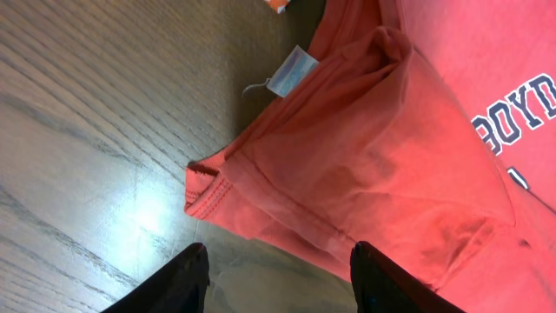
is the orange-red T-shirt @ (361, 163) on the left or right of the robot's hand in this shot?
Answer:
right
Relative to the small white label, is the orange-red T-shirt @ (361, 163) up or down in the image?
Answer:
down
gripper needs to line up with the small white label. which way should it move sideways, left or right?
Answer:
right
